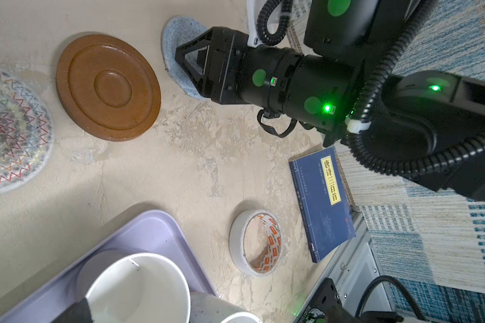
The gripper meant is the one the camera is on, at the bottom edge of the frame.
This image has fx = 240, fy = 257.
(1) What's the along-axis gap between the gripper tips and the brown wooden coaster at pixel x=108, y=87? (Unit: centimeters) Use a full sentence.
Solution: The forward distance from the fingertips along the gripper's axis to the brown wooden coaster at pixel x=108, y=87 is 22.1 cm.
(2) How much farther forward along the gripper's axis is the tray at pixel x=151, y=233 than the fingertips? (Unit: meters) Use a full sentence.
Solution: Measured along the approach axis, the fingertips are short of the tray at pixel x=151, y=233 by 0.163 m.
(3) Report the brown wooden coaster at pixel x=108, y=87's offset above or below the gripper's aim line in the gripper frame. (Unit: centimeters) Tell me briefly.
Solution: It's 5.3 cm up in the gripper's frame.
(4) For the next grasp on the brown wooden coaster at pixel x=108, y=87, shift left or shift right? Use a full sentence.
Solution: To bring the tool in line with the brown wooden coaster at pixel x=108, y=87, nudge it left.
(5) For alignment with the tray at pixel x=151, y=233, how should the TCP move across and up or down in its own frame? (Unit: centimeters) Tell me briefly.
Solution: Shift 6.0 cm to the left and 8.8 cm down.
